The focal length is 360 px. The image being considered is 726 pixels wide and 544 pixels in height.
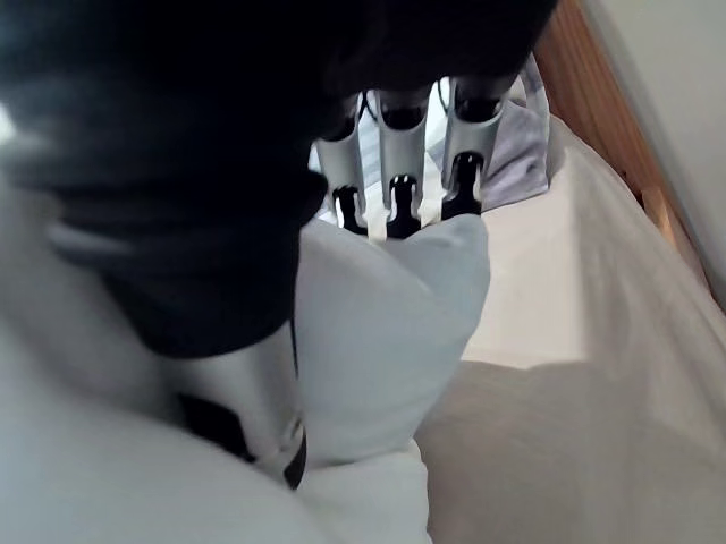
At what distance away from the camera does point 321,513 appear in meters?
0.111

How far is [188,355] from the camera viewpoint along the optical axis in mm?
66

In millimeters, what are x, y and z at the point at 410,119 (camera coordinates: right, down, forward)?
(26, -68, 144)

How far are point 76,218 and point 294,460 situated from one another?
0.220 feet

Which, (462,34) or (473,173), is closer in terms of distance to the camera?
(462,34)

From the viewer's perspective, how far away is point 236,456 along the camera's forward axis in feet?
0.248

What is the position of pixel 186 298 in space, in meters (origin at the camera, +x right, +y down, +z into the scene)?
(-0.027, 0.002, 0.061)

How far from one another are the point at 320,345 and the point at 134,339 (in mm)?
50

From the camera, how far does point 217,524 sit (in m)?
0.061

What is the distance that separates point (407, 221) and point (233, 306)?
123 mm

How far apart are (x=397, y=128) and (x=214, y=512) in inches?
5.54

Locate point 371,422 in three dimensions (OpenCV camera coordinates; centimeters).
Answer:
(0.8, 4.4, 11.8)

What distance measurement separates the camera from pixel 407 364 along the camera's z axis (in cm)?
11.4

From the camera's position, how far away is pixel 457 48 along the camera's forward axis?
69mm

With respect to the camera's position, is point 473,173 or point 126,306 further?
point 473,173

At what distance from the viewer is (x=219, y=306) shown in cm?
6.3

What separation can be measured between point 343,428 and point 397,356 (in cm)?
3.0

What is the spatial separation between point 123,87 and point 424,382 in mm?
109

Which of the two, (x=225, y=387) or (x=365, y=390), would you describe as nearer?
(x=225, y=387)

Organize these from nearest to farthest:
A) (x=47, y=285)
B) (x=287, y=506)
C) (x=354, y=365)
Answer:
(x=47, y=285) < (x=287, y=506) < (x=354, y=365)

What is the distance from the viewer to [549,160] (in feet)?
1.686

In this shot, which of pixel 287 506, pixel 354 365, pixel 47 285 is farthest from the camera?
pixel 354 365

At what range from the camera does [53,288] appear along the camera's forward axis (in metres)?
0.054
